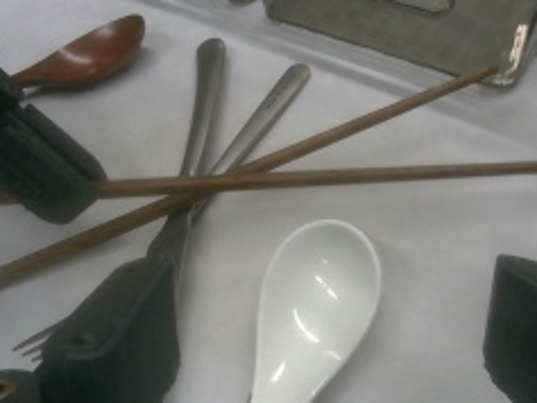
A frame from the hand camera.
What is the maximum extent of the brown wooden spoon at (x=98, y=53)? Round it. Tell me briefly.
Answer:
It's about 7 cm long.
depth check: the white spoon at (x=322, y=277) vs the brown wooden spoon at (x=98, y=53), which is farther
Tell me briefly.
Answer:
The more distant is the brown wooden spoon.
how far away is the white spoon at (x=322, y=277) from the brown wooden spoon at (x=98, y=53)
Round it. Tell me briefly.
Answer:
It's about 19 cm.
